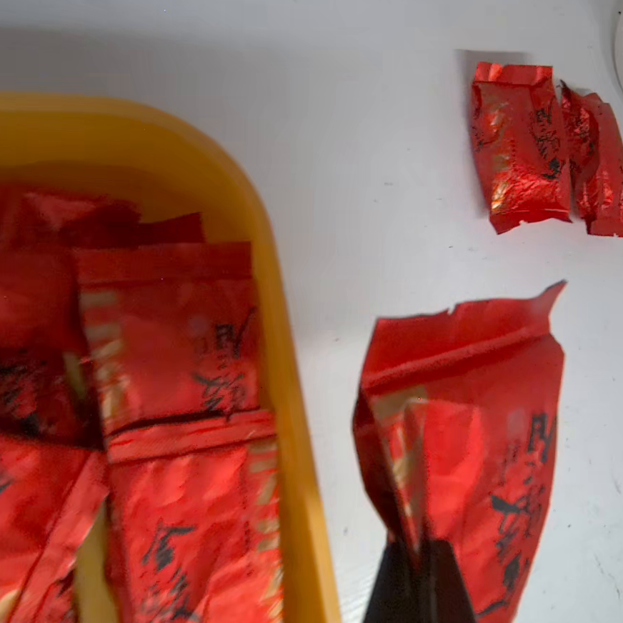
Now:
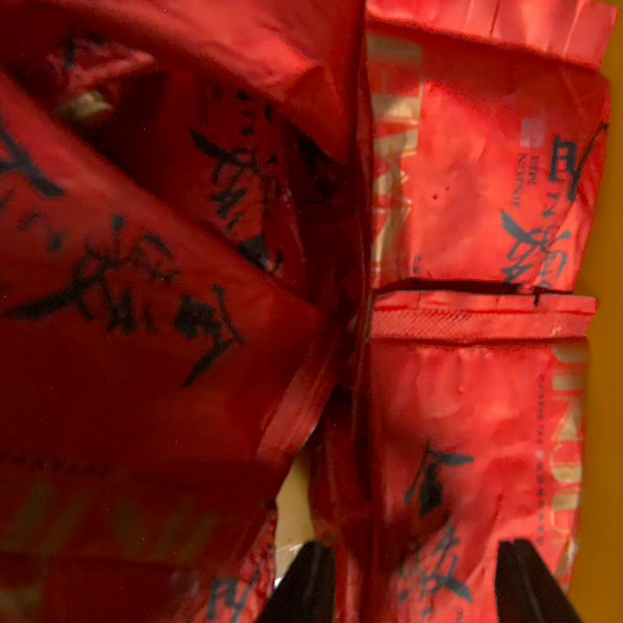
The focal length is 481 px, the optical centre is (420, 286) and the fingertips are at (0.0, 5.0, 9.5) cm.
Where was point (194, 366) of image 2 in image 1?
out of view
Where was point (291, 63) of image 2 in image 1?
[22, 328]
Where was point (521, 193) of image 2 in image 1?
[200, 359]
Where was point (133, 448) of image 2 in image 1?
out of view
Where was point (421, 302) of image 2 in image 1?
[143, 435]
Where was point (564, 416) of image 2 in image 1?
[261, 488]
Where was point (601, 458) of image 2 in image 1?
[291, 510]
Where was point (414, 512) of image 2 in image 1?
[150, 570]
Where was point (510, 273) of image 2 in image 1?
[208, 405]
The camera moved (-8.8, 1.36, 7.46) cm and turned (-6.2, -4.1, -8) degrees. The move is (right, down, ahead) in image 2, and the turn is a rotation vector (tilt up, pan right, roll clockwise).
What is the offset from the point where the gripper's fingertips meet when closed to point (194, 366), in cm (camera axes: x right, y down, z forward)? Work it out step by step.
Match in image 1: out of view, so can't triangulate
Depth ≈ 8.3 cm
Right of the camera = (x - centre x) × depth / focal length = (194 - 420) × 8.3 / 481 = -3.9 cm
Down from the camera = (y - centre y) × depth / focal length = (366 - 286) × 8.3 / 481 = 1.4 cm
From the fingertips = (right, down, depth) - fingertips = (-3.9, 1.4, 8.3) - (0.0, 5.0, 9.5) = (-3.9, -3.6, -1.2) cm
Between the fingers? no
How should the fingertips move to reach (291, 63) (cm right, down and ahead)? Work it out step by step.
Match in image 1: (22, 328)
Lens distortion: small
Corrected for the turn = (22, 328) rotated by (6.2, 4.1, 8) degrees = (78, 225)
Parallax in x = 78 - 291 = -213 px
Pixels from centre = 78 - 420 = -342 px
Depth = (focal length × move right - pixels from centre × move ahead) / parallax = (481 × (-8.8) - (-342) × 7.46) / (-213) = (-4232.8 - (-2551.32)) / (-213) = -1681.48 / (-213) = 7.9 cm
Right of the camera ≈ -2.1 cm
Down from the camera ≈ -3.4 cm
From the fingertips = (right, down, depth) - fingertips = (-2.1, -3.4, 7.9) - (0.0, 5.0, 9.5) = (-2.1, -8.4, -1.6) cm
Between the fingers? no
